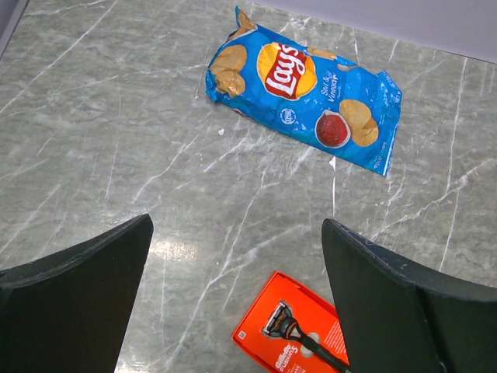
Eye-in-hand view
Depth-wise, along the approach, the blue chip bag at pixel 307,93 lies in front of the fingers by 31.7 cm.
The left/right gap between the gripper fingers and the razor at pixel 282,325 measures 4.8 cm right.
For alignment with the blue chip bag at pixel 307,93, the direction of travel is right.
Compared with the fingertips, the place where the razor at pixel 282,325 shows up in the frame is lower.
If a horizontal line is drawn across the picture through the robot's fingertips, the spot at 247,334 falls below it.
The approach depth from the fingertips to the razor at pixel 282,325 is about 2.4 cm.
